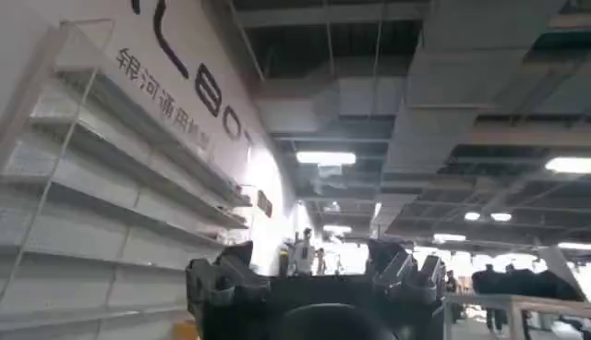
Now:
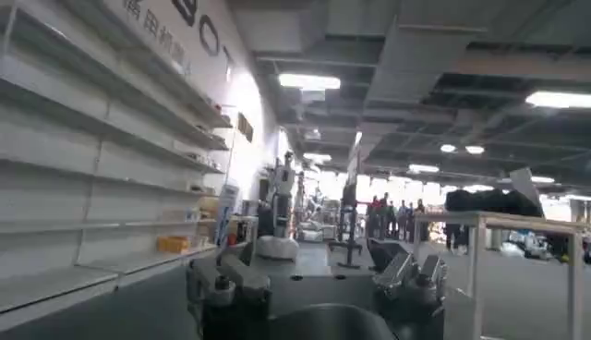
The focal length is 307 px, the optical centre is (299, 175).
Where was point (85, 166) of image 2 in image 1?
[112, 253]
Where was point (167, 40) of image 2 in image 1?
[194, 130]
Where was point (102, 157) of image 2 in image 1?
[129, 243]
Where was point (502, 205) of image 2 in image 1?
[536, 287]
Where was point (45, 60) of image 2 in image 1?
[89, 159]
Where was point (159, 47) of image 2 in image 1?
[187, 139]
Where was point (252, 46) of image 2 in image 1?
[271, 129]
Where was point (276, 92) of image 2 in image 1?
[294, 168]
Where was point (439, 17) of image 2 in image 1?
[444, 96]
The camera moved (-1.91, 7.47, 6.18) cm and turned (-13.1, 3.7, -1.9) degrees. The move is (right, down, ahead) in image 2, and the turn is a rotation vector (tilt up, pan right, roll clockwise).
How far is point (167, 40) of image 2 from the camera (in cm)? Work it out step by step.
Same point in image 1: (194, 130)
Lens distortion: small
Without the rotation = (194, 130) rotated by (13.1, -3.7, 1.9) degrees = (166, 48)
Disparity in y = 48 − 40 = 8 px, too small to triangulate
Depth ≈ 297.9 cm
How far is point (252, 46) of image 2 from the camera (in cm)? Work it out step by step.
Same point in image 1: (271, 129)
Lens distortion: small
Without the rotation = (271, 129) rotated by (13.1, -3.7, 1.9) degrees = (251, 51)
Disparity in y = 51 − 46 = 5 px, too small to triangulate
Depth ≈ 542.3 cm
